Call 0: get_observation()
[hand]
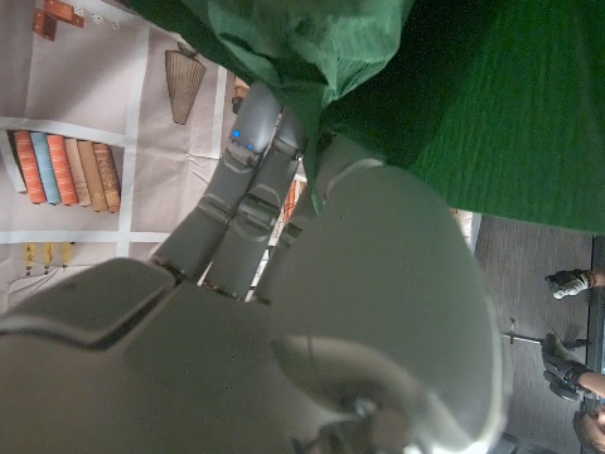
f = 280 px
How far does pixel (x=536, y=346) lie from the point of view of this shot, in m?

1.61

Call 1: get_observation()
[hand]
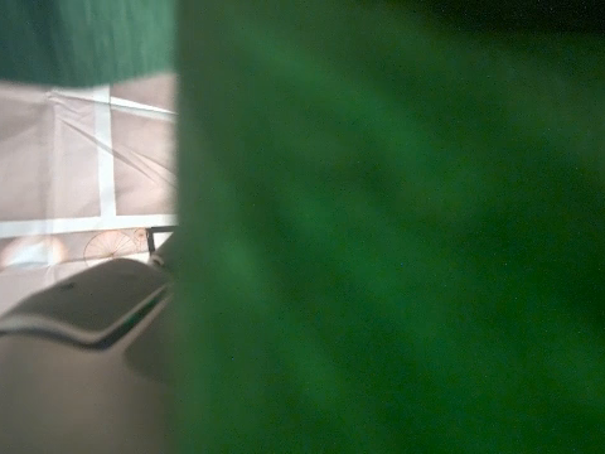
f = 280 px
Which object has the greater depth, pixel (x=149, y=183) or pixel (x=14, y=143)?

pixel (x=149, y=183)

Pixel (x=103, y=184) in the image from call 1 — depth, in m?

0.38

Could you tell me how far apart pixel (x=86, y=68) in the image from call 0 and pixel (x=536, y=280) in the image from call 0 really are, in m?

2.14

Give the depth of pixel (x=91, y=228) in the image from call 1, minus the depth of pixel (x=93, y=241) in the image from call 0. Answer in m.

-0.09

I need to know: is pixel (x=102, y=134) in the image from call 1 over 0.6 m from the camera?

No.

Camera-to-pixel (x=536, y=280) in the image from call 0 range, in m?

1.64

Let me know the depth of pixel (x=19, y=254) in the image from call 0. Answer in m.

0.41

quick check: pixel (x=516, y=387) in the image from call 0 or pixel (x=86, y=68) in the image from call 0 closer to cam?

pixel (x=86, y=68) in the image from call 0

